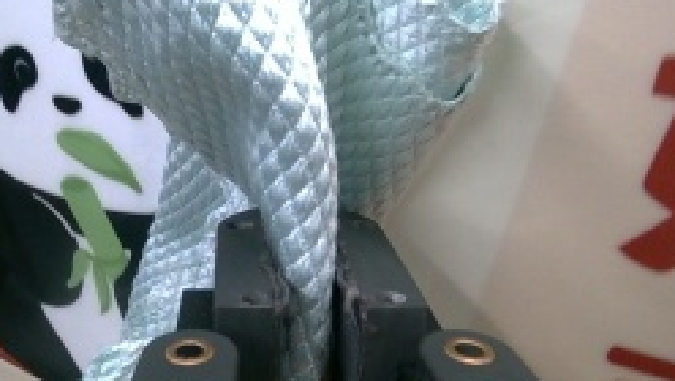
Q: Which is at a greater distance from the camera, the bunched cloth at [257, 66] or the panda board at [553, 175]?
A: The panda board.
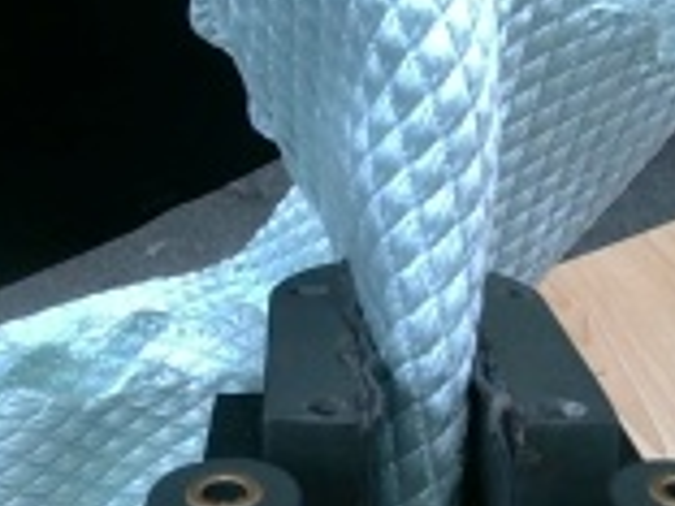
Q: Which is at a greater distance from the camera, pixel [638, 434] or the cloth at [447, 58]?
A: Pixel [638, 434].
